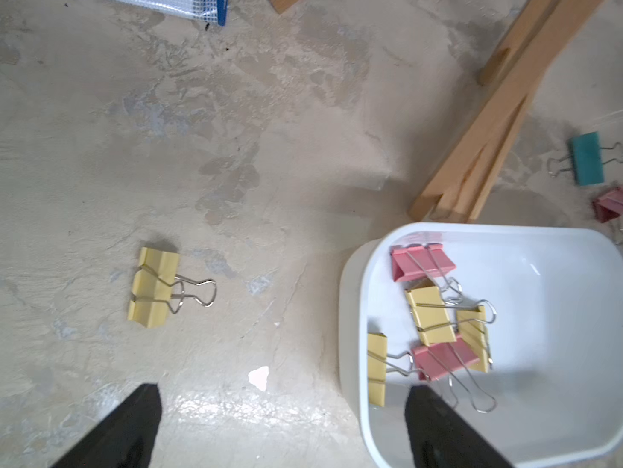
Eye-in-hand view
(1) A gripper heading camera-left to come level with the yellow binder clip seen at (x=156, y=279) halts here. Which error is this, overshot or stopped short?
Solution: stopped short
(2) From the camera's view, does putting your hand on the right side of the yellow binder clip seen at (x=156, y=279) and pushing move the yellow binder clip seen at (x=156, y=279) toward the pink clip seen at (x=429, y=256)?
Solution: no
